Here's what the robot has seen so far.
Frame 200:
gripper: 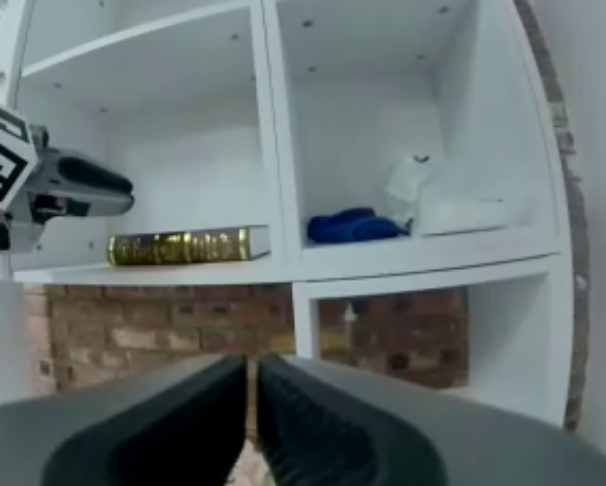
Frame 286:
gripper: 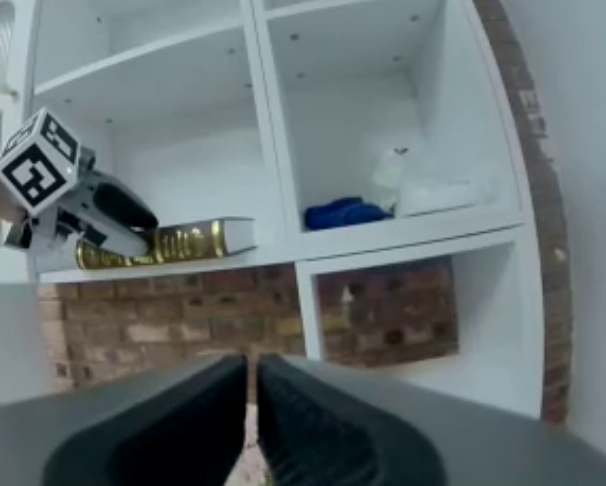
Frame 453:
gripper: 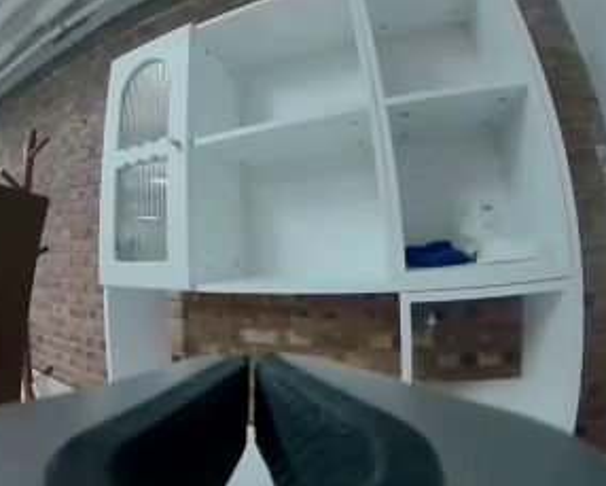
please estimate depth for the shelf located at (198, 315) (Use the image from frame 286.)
It's 27.8 inches away.
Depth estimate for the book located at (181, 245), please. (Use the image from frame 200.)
Close to 16.1 inches.
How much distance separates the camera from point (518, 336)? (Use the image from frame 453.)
Close to 28.9 inches.
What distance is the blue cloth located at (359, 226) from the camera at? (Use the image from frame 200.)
About 14.7 inches.
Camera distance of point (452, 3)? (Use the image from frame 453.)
Close to 24.5 inches.
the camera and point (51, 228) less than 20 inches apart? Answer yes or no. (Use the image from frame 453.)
No.
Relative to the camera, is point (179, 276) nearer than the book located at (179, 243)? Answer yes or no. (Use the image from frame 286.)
No.
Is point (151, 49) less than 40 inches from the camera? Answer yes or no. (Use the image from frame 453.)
Yes.
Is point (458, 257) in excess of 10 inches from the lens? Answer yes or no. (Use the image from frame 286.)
Yes.
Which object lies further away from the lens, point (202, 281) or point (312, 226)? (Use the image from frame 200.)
I think point (312, 226).
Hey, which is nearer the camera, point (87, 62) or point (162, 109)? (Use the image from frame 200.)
Point (87, 62).
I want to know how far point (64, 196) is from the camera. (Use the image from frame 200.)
About 10.4 inches from the camera.
